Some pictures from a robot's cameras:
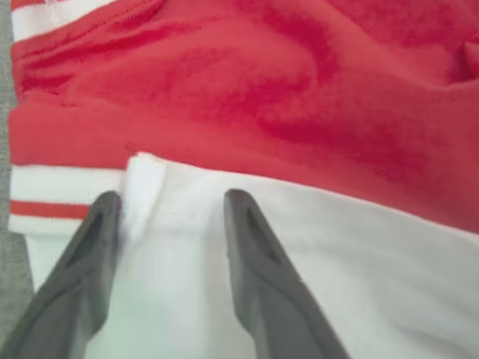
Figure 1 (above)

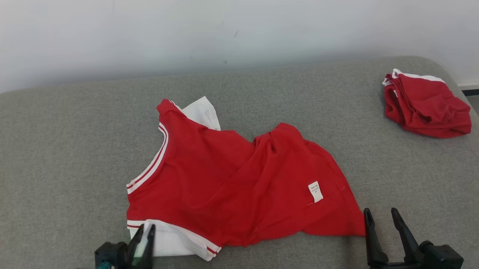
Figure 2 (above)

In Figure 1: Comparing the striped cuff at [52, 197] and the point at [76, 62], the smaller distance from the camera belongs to the striped cuff at [52, 197].
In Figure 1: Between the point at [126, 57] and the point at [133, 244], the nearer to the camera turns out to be the point at [133, 244].
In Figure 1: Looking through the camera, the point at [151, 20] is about 7 inches away.
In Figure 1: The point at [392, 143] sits 6 inches from the camera.
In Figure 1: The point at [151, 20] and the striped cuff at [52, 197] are 4 inches apart.
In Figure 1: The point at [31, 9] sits 6 inches from the camera.
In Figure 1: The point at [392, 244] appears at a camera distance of 5 inches.
